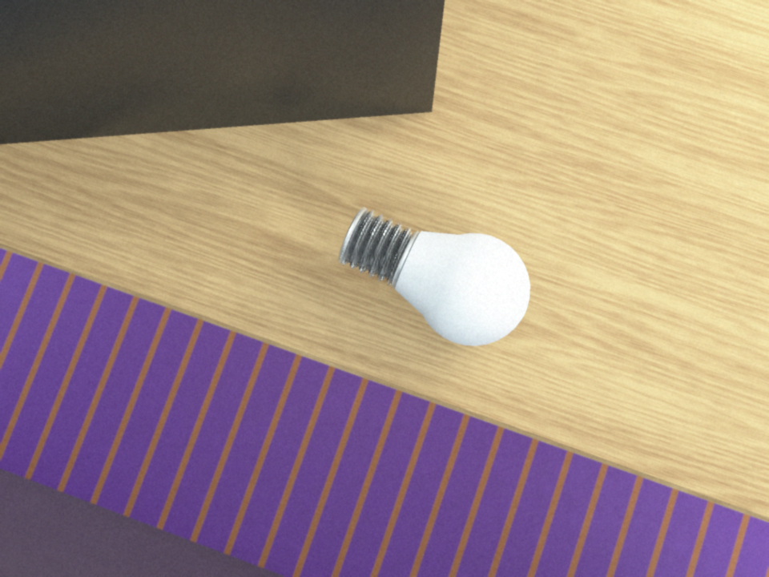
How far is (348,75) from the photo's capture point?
27.4 centimetres

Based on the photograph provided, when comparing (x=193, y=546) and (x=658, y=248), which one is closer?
(x=658, y=248)

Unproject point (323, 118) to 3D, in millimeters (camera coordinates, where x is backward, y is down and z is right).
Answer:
(-317, -76, -27)

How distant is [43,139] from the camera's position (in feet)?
1.046

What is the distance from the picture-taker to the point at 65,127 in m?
0.307

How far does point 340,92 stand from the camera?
290 mm

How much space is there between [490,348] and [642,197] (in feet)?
0.312

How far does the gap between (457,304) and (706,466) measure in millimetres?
132

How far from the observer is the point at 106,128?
1.022 feet

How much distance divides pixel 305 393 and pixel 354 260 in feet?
2.781

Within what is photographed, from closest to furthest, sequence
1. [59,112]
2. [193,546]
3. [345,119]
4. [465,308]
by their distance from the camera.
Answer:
[465,308] → [59,112] → [345,119] → [193,546]

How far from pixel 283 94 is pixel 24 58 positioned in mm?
94

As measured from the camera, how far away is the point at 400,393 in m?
1.103

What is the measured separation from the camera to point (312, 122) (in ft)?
1.049

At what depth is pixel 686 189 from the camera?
312 mm

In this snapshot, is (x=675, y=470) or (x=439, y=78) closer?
(x=675, y=470)

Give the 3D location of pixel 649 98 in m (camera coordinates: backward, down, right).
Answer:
(-0.317, -0.085, 0.119)
